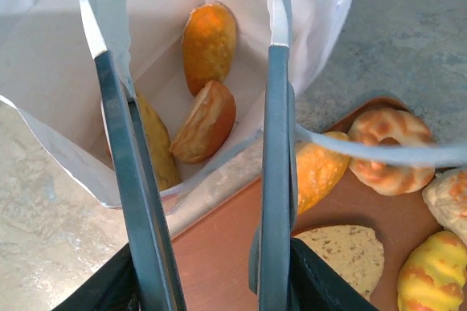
Q: If the toast slice at (346, 250) had been mistakenly moved to exactly where the yellow croissant at (431, 279) is, which way would it need to go back in the image, left or right?
A) left B) right
A: A
Q: Suppose the picture is mirrored left-to-right. Is the toast slice at (346, 250) then to the left or right of the yellow croissant at (431, 279)?
A) left B) right
A: B
